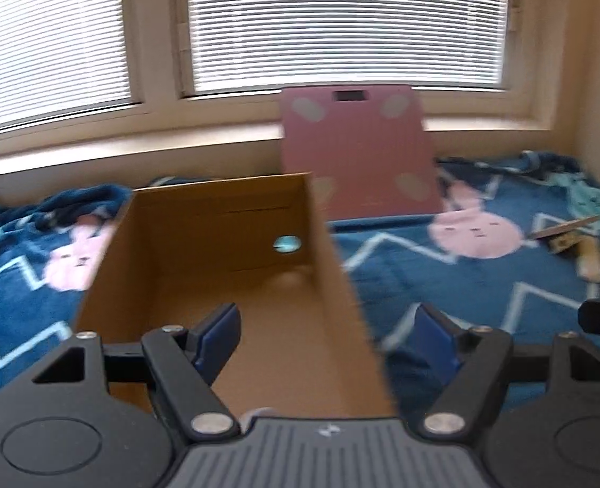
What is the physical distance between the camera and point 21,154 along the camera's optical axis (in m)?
0.674

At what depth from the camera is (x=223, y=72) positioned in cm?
68.6

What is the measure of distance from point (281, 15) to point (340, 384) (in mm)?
617

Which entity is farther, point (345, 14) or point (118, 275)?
point (345, 14)

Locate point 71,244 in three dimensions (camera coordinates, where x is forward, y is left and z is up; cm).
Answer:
(57.8, 37.8, -0.7)

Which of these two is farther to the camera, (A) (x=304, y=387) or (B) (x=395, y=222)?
(B) (x=395, y=222)

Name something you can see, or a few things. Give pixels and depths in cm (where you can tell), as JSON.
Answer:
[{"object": "pink bathroom scale", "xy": [356, 153], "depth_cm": 64.1}, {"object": "blue bunny blanket", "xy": [473, 297], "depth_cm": 45.8}, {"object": "open cardboard box", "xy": [232, 297]}]

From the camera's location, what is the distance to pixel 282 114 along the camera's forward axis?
0.651 metres

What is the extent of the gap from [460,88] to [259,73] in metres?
0.413

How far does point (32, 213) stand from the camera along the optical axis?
0.617m

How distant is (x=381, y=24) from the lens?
0.663 m

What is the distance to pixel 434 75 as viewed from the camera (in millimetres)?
733

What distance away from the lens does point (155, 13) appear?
1.922 feet

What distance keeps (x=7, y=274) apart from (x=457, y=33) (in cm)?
94.2

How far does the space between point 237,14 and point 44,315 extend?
0.585 metres

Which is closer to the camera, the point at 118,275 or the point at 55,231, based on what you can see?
the point at 118,275

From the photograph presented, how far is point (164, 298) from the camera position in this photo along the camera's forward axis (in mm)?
474

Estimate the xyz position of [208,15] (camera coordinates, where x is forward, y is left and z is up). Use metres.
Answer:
(0.619, 0.173, 0.407)
